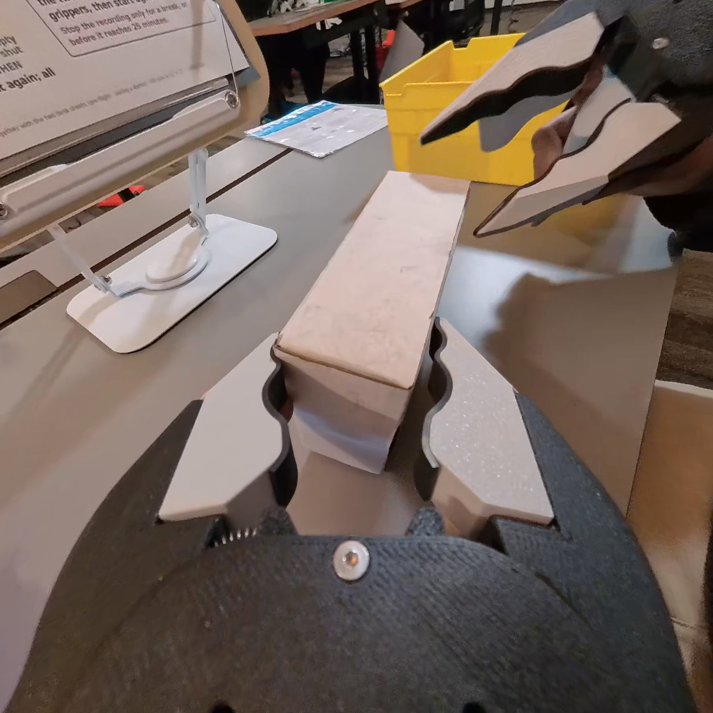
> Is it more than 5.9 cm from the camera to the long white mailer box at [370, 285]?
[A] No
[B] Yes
B
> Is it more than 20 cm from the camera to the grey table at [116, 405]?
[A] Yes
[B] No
A
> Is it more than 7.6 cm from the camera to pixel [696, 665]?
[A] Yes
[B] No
A
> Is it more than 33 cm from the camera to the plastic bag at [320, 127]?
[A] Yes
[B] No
A
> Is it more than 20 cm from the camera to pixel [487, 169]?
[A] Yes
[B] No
A
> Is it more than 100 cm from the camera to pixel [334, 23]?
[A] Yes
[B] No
A
